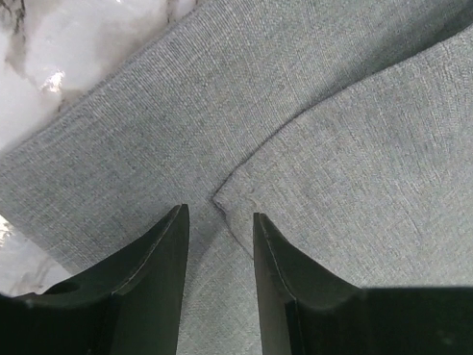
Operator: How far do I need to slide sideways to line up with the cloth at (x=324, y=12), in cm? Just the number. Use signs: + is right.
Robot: +4.4
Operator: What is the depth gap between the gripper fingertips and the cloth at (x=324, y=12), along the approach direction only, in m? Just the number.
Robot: 0.068
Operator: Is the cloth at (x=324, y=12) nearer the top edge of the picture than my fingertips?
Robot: yes
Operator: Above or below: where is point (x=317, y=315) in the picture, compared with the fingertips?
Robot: below
